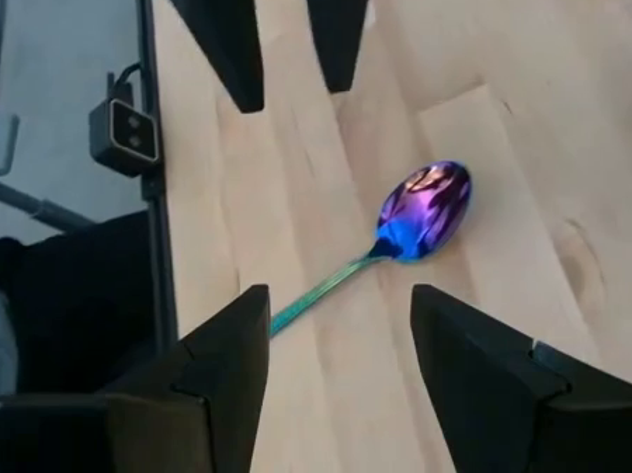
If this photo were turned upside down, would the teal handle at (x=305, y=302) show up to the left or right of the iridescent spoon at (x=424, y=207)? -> Right.
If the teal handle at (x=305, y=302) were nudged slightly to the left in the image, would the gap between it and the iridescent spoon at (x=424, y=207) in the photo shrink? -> No.
